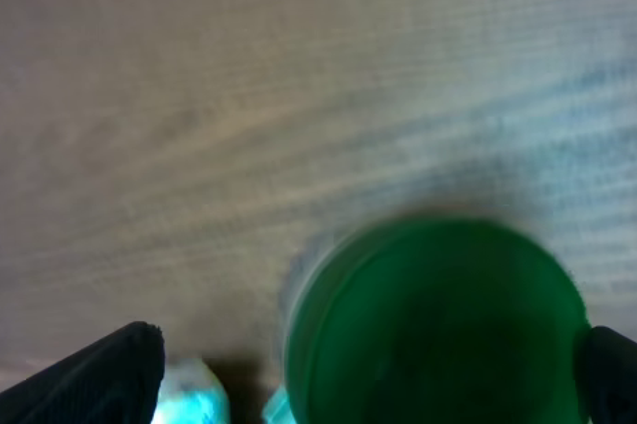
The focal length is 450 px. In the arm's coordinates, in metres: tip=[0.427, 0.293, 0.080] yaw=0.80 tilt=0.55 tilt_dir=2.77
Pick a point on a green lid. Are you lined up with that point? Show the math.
Green lid: at (387, 378)
Spot straight below the gripper: (373, 348)
Offset right in the image: about 0.004 m
Offset up in the image: about -0.006 m
Image right, in the arm's axes = (cos(yaw), sin(yaw)) = (cos(0.80), sin(0.80)) = (0.697, 0.717)
Image up, in the arm's axes = (-sin(yaw), cos(yaw)) = (-0.717, 0.697)
Move = offset right * image right + offset up * image up = 0.004 * (0.697, 0.717) + (-0.006) * (-0.717, 0.697) = (0.007, -0.001) m
Goal = tip + move = (0.427, 0.293) + (0.007, -0.001) = (0.434, 0.292) m
Distance to move = sqrt(0.007^2 + (-0.001)^2) = 0.007 m
Lined up (within 0.02 m)? 0.007 < 0.02, so yes
